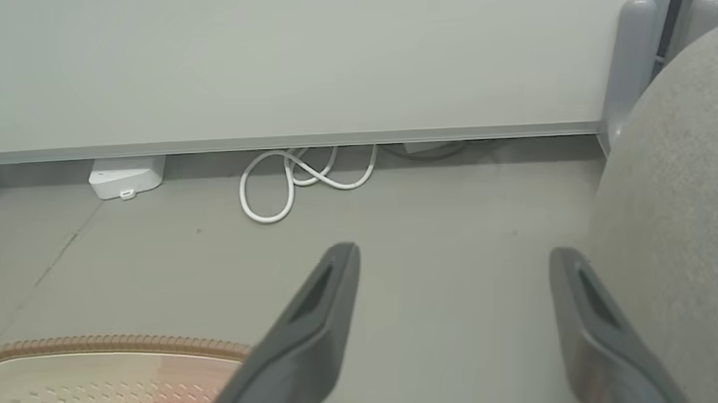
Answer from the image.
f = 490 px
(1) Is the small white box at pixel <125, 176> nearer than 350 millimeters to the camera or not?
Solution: Nope
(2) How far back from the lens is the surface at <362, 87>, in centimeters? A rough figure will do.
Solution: About 63 centimeters
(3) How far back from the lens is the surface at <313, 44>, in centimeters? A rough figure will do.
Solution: About 60 centimeters
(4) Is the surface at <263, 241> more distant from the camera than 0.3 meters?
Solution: Yep
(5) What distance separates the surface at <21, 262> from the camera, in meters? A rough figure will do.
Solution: About 0.73 meters
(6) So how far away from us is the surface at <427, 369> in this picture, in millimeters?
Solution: About 483 millimeters
